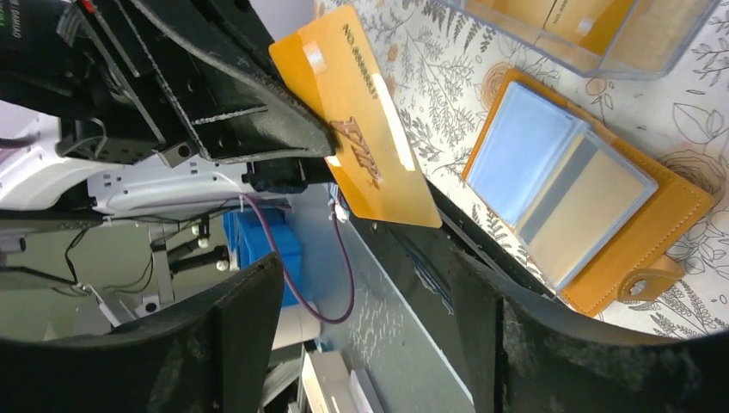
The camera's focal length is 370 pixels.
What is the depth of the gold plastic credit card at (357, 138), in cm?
14.4
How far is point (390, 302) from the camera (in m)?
0.491
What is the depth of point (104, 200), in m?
0.446
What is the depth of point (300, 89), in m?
0.151
